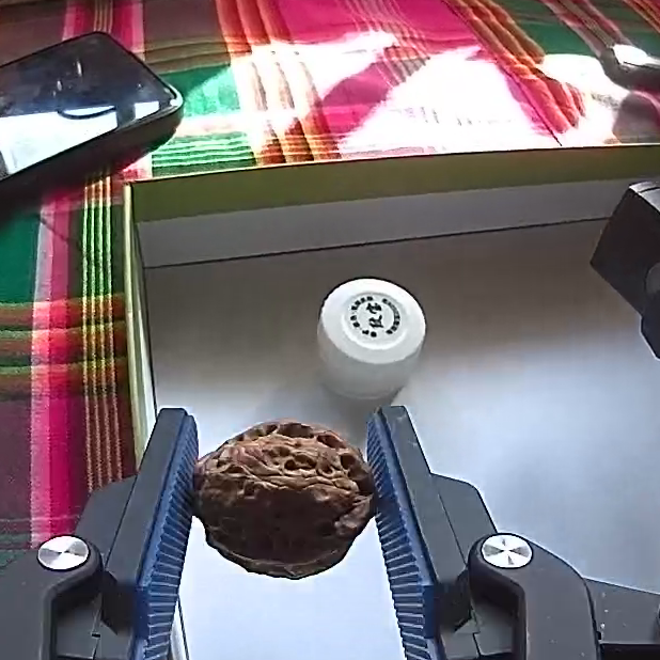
The walnut at column 282, row 495 less wide than 1.5 cm?
No.

